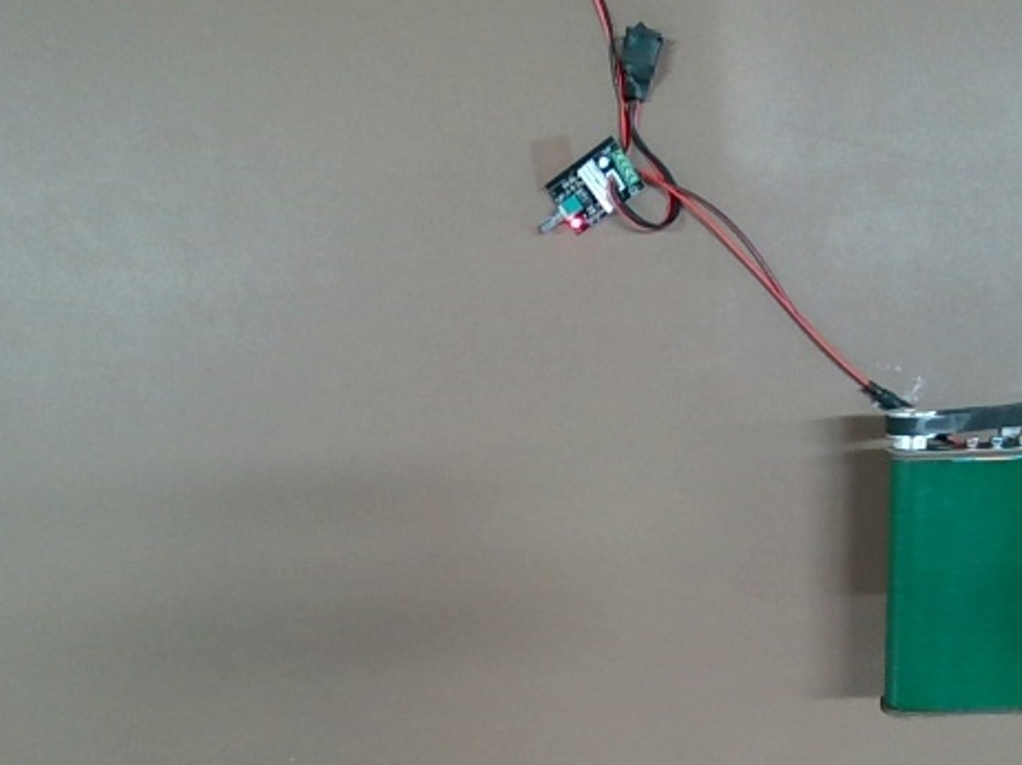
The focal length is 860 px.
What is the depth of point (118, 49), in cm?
50.9
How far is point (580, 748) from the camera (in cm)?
59.2
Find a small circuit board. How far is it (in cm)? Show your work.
Position in the image: (598, 180)
Opposite edges: (542, 223), (629, 162)
Size in the image = √((629 − 542)² + (223 − 162)²) = 106 px
Physical size ≈ 6.2 cm
Distance = focal length × physical size ÷ size in the image = 860 × 6.2 ÷ 106 = 50.3 cm
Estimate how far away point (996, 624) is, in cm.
48.8
